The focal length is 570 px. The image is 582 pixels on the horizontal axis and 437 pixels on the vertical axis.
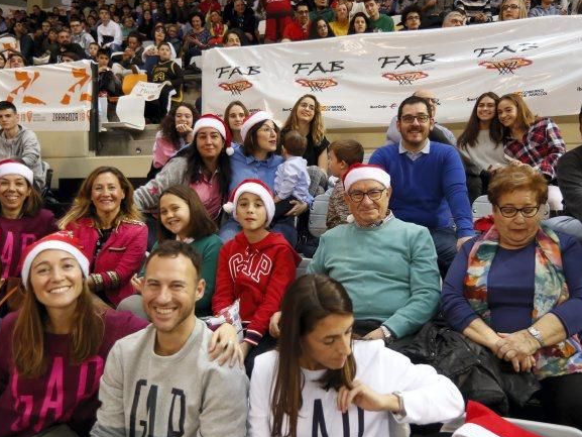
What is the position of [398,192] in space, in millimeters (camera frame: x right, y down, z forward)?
(601, -146, 3145)

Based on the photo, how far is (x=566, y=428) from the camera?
4.78 ft

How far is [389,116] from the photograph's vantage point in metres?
5.58

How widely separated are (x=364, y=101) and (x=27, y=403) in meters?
4.47

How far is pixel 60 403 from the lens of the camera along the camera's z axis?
6.33 feet

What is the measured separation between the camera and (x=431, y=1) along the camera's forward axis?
24.5ft

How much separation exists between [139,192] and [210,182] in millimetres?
469

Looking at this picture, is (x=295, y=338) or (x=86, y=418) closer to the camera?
(x=295, y=338)

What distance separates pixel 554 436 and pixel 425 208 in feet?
5.73

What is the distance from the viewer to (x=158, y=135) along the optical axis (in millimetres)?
4883

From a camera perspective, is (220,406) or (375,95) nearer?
(220,406)

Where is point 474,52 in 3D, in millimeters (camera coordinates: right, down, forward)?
(1716, -1547, 5254)

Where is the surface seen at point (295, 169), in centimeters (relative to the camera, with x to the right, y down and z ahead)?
(3, -32, 368)

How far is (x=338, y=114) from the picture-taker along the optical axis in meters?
5.82

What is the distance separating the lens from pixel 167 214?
9.62 feet

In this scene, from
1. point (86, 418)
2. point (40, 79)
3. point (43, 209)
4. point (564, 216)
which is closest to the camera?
point (86, 418)

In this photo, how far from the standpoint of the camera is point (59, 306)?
6.52 ft

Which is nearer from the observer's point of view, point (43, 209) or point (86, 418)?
point (86, 418)

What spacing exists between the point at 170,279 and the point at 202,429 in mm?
455

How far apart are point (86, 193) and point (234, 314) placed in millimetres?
1356

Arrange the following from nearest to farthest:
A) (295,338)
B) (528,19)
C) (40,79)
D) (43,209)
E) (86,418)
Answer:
(295,338), (86,418), (43,209), (528,19), (40,79)

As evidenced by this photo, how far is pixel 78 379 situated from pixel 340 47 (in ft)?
15.2

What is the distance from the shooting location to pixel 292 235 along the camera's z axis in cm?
356
